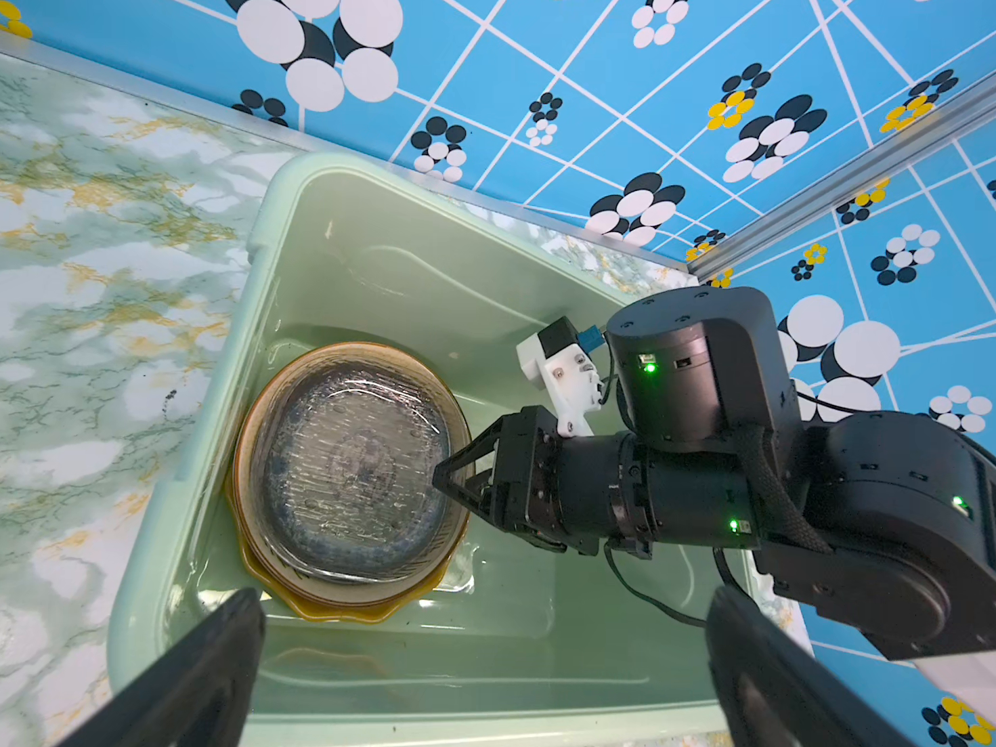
Question: Tell me the gap between the fingertips and the green plastic bin at x=487, y=696. I need it in millimeters. A rough figure will do.
Answer: about 160mm

